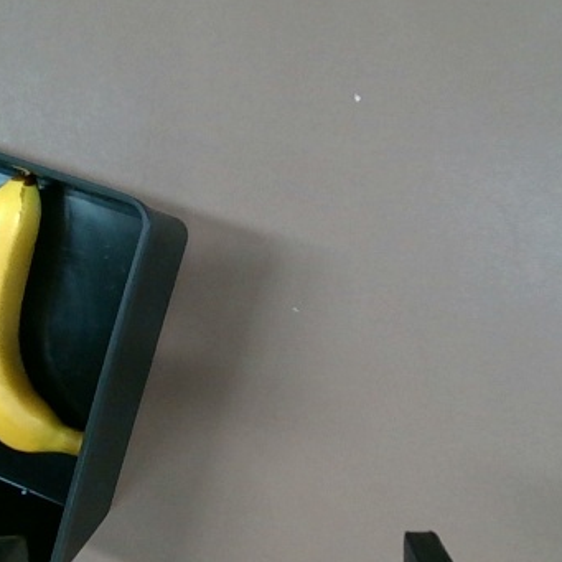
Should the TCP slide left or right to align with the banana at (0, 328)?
Left
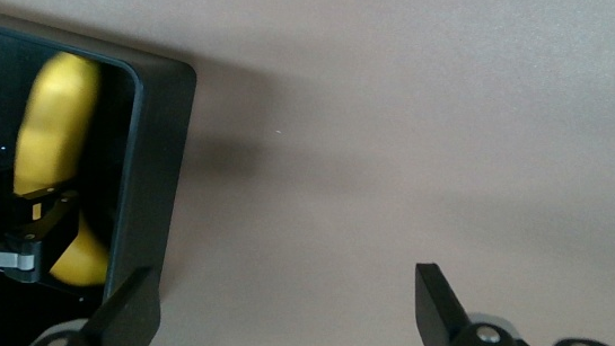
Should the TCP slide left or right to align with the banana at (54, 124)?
Left
